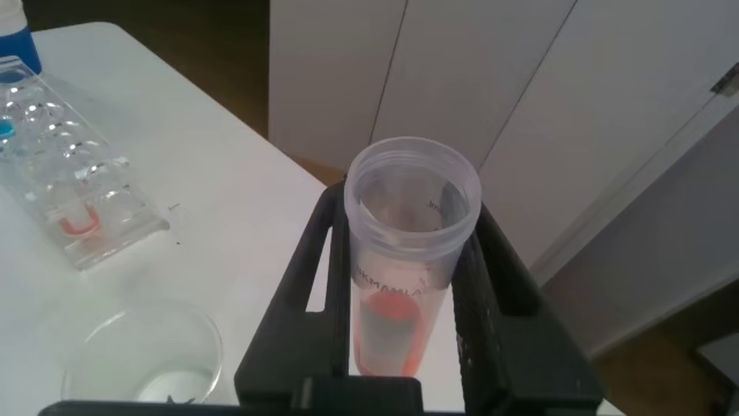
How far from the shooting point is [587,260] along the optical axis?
102.5cm

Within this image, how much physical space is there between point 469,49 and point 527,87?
182 millimetres

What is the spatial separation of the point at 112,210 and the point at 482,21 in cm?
91.6

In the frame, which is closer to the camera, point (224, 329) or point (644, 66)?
point (224, 329)

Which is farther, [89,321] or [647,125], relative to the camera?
[647,125]

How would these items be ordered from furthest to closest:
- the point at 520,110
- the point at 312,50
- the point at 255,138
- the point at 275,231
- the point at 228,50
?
the point at 228,50 > the point at 312,50 > the point at 520,110 > the point at 255,138 > the point at 275,231

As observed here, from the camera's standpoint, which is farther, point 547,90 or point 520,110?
point 520,110

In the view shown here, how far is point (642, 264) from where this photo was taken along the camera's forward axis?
0.878 metres

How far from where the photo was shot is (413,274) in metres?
0.098

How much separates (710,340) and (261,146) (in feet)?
5.480

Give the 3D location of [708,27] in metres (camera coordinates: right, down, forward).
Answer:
(0.495, -0.268, 0.539)

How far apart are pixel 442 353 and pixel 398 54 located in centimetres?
97.7

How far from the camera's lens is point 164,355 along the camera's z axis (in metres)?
0.305

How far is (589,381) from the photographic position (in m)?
0.064

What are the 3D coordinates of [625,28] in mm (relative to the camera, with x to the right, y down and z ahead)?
(472, -335, 677)

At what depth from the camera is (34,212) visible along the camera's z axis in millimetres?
360

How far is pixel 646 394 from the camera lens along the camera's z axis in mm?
1144

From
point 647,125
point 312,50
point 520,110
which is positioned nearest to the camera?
point 647,125

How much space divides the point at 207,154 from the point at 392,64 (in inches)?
33.09

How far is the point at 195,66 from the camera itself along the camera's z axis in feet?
6.337

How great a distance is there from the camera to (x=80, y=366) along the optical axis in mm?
285

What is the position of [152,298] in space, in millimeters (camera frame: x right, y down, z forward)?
(-191, 77, 331)

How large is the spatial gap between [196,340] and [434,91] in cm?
99.2
